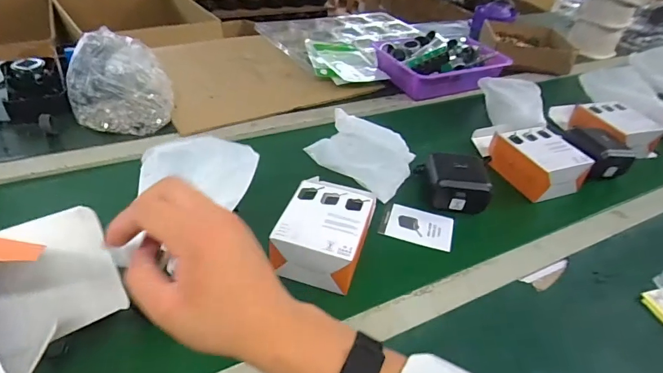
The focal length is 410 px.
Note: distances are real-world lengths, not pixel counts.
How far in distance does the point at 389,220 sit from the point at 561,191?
29.2cm

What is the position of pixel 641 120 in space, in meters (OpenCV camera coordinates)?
(0.594, -0.126, 0.786)

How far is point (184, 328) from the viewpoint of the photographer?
0.252m

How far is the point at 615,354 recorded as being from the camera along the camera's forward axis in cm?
42.3

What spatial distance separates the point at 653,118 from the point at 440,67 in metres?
0.415

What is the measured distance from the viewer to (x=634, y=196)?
0.660 metres

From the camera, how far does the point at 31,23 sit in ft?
5.226

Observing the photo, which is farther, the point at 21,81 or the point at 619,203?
the point at 21,81

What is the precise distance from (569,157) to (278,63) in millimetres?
626

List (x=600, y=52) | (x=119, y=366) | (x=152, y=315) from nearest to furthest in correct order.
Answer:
(x=152, y=315), (x=119, y=366), (x=600, y=52)

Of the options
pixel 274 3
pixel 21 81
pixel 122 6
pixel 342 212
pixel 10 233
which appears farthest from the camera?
pixel 274 3

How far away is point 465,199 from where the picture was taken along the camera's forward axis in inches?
23.72

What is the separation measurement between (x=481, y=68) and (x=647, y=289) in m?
0.559

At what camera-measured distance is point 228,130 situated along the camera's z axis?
2.457 feet

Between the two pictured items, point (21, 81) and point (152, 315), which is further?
point (21, 81)

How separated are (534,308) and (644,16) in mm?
1450

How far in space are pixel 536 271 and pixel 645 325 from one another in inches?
4.77

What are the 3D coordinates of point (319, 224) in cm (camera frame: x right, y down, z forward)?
(-1.4, 4.5, 48.5)

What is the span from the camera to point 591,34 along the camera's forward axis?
4.107ft

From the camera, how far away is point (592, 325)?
447 millimetres

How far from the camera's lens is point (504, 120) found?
804mm

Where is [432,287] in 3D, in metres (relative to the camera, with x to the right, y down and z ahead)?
(0.122, 0.123, 0.498)

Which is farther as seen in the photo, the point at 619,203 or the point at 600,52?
the point at 600,52
